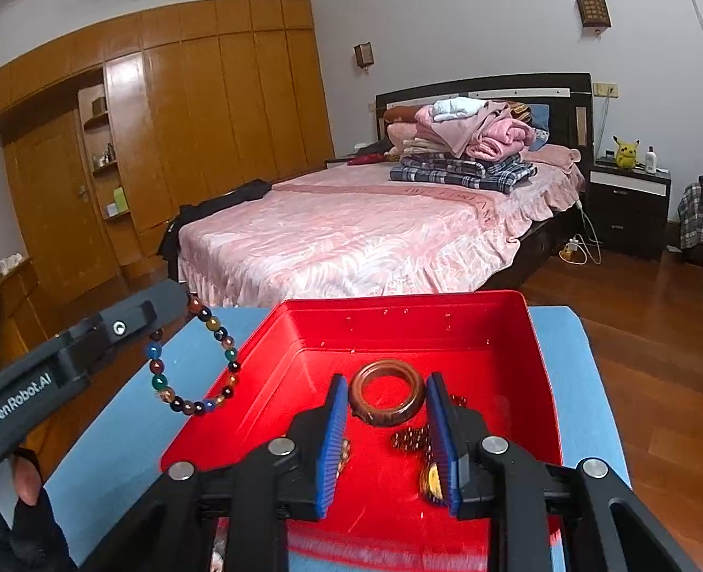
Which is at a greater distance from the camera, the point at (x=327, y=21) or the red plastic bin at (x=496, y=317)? the point at (x=327, y=21)
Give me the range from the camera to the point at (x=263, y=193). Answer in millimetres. around 1837 mm
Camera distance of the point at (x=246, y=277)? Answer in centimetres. around 81.9 cm
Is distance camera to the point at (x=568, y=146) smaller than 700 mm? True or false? false
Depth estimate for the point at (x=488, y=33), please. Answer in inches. around 68.9 in
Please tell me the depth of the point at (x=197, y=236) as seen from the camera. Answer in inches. around 51.5 in
